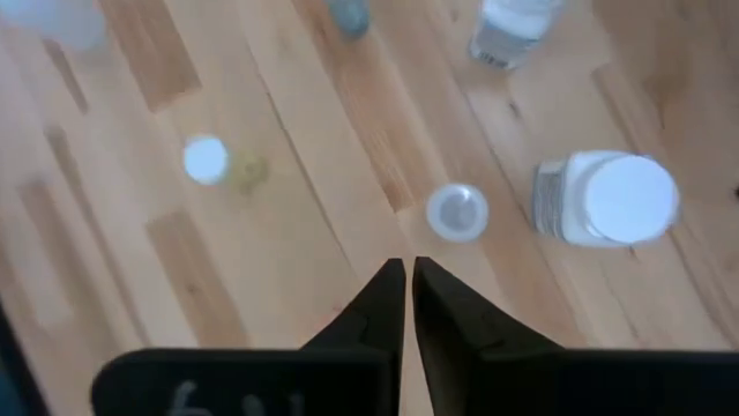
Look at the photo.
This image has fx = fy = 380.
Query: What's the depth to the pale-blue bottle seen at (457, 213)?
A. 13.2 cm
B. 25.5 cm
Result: B.
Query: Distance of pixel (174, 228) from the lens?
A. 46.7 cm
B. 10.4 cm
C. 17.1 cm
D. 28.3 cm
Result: D.
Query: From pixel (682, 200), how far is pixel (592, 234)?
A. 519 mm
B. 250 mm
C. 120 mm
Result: C.
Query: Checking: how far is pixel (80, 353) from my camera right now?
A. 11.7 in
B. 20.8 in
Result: A.
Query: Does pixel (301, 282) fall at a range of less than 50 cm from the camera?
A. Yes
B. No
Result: A.
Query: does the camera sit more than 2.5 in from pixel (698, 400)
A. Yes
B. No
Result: B.
